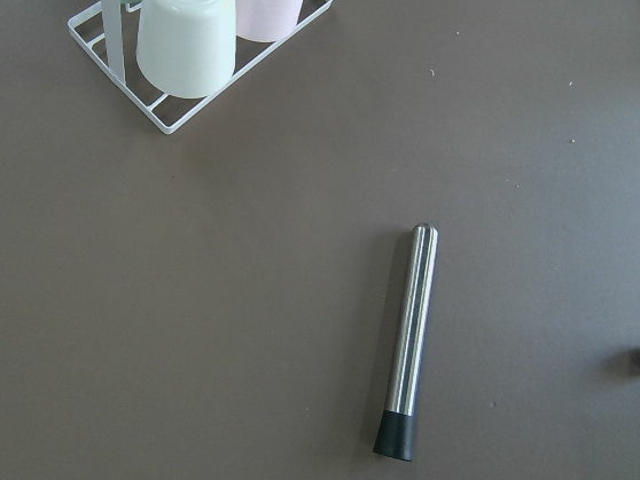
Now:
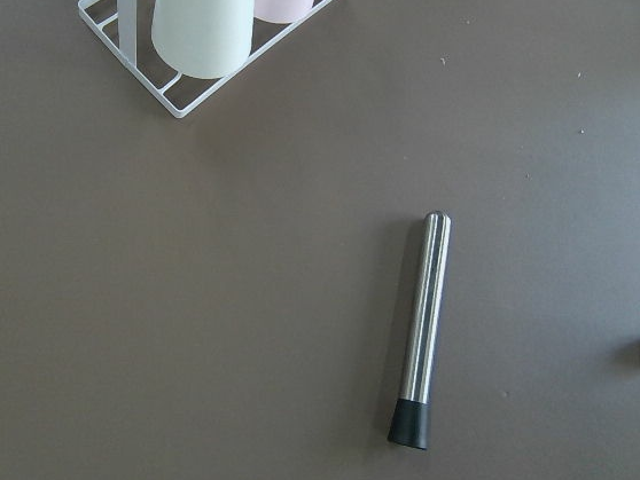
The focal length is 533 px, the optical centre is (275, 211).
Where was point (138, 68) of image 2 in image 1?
[127, 86]
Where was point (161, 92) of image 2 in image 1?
[149, 109]
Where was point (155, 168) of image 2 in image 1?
[144, 184]
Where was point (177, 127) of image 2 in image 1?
[165, 143]
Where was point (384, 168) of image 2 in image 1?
[372, 181]
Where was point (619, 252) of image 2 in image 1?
[610, 262]
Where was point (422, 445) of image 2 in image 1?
[407, 456]
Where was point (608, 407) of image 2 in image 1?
[596, 417]
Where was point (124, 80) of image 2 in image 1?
[114, 97]
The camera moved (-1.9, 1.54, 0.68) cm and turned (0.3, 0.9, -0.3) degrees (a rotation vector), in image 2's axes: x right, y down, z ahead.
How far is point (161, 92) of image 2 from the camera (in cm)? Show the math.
Match in image 1: (149, 109)
Lens distortion: small
Corrected for the turn = (149, 109) rotated by (-0.3, -0.9, 0.3) degrees = (141, 111)
Disparity in x = 141 - 161 = -20 px
Pixels from centre = 141 - 275 = -134 px
Depth = (focal length * move right - pixels from centre * move ahead) / disparity = (533 * (-1.9) - (-134) * 0.68) / (-20) = (-1012.7 - (-91.12)) / (-20) = -921.58 / (-20) = 46.1 cm
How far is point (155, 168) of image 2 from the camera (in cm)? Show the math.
Match in image 1: (144, 184)
Lens distortion: small
Corrected for the turn = (144, 184) rotated by (-0.3, -0.9, 0.3) degrees = (135, 186)
Disparity in x = 135 - 155 = -20 px
Pixels from centre = 135 - 275 = -140 px
Depth = (focal length * move right - pixels from centre * move ahead) / disparity = (533 * (-1.9) - (-140) * 0.68) / (-20) = (-1012.7 - (-95.2)) / (-20) = -917.5 / (-20) = 45.9 cm
